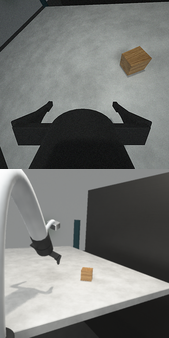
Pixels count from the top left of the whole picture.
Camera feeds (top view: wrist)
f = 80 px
please estimate depth for the cube seen at (134, 60)
Report lengths in m. Roughly is fine. Reply in plain English. Answer: The cube seen at (134, 60) sits about 0.19 meters away.
Measure pixel (159, 116) to the cube seen at (134, 60), straight line. Report lengths in m. Roughly is fine. Reply in plain English. Answer: Roughly 0.14 meters.
Estimate the distance from the camera to pixel (32, 60). Report lengths in m. Roughly is fine. Reply in plain English. Answer: 0.41 meters.
Tell me if pixel (159, 116) is nearer to the camera than 0.3 meters. Answer yes or no. Answer: yes
Which sits further from the lens, pixel (137, 77) or pixel (55, 47)? Reply in plain English. Answer: The more distant is pixel (55, 47).
Estimate how far from the lens pixel (113, 33) is. Report lengths in m. Roughly is fine. Reply in plain English. Answer: I'd say 0.31 meters.
Quick one: depth of pixel (1, 155), in m? Roughly is fine. Reply in plain English. Answer: About 1.18 meters from the camera.
